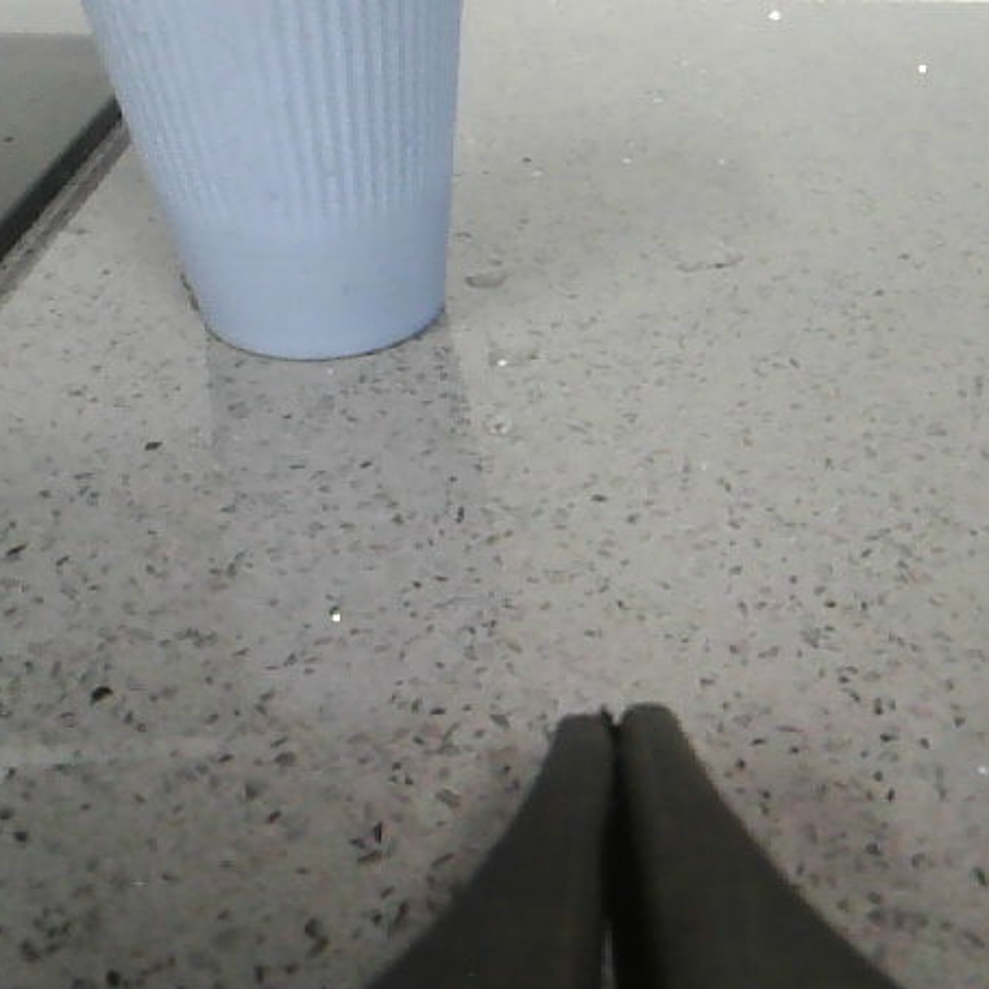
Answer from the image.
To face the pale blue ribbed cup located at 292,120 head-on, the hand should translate 61mm left and 67mm up.
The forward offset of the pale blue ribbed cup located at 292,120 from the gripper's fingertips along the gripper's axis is 115mm.
